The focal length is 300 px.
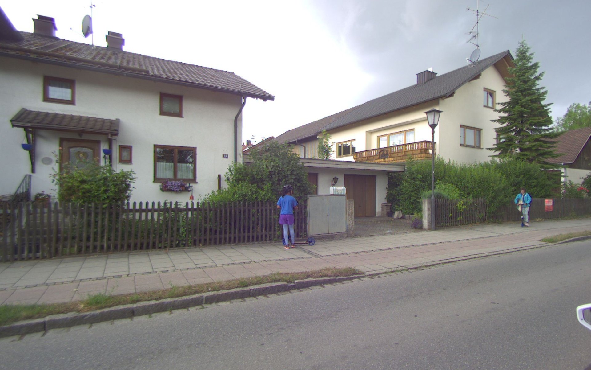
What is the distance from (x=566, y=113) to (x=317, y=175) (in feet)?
143

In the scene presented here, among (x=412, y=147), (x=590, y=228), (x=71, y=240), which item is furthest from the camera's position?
(x=412, y=147)

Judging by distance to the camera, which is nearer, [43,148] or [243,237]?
[243,237]

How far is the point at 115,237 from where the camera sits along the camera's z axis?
6.32 metres

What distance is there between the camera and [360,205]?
1709 cm

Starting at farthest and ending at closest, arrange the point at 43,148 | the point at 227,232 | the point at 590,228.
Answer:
1. the point at 590,228
2. the point at 43,148
3. the point at 227,232

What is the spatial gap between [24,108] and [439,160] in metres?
16.5

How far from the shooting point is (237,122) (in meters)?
12.0

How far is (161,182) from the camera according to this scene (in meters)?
10.5

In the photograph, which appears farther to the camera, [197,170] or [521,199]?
[521,199]

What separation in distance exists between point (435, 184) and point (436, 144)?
6066 mm

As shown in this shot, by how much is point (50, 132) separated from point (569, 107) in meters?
54.9

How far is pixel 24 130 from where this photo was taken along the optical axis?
28.4 feet

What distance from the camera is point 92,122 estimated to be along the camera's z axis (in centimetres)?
919

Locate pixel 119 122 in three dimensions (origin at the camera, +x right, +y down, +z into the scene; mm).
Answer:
(-5918, -2058, 10051)

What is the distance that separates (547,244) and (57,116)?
14.4 metres

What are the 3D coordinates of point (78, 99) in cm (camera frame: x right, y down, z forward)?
(-690, -266, 953)

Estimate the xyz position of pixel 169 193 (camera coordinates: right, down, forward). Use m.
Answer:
(-4.59, 0.22, 10.82)

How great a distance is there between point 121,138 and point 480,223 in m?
13.8

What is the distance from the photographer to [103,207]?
618 centimetres

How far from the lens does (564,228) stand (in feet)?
34.9

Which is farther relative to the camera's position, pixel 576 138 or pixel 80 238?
pixel 576 138

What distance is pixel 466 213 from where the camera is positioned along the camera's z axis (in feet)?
41.0
